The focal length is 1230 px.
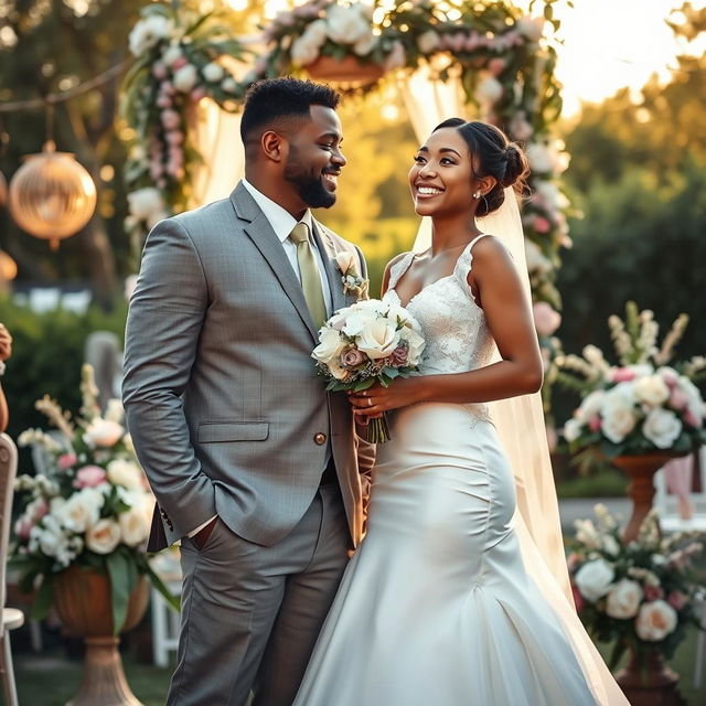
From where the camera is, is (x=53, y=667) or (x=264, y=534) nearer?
(x=264, y=534)

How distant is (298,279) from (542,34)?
3.36 metres

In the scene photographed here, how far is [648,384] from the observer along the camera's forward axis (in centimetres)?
605

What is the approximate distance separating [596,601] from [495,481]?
2.01 m

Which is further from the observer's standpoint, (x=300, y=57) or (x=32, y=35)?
(x=32, y=35)

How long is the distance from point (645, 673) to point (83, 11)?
19396mm

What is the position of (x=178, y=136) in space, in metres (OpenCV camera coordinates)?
(-1.00, -1.24, 7.02)

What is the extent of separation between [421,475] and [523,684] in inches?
26.9

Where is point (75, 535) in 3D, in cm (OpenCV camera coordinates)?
(-127, 84, 562)

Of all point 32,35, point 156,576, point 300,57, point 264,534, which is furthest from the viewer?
point 32,35

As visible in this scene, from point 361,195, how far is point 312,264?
27.2m

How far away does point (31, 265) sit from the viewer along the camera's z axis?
25.6 metres

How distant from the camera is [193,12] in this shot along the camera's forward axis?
721cm

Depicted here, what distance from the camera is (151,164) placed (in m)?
7.07

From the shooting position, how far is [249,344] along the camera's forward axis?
11.5 feet

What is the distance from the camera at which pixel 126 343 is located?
3.57 metres

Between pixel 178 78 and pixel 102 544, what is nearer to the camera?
pixel 102 544

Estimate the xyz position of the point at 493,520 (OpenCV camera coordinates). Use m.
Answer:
(0.43, 0.51, 3.77)

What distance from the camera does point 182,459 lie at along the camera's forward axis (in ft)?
11.2

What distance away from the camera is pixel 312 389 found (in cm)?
358

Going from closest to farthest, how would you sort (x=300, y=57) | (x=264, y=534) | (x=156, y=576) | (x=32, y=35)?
(x=264, y=534) < (x=156, y=576) < (x=300, y=57) < (x=32, y=35)

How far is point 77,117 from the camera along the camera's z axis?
885 inches

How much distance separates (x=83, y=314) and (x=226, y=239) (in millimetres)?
8848
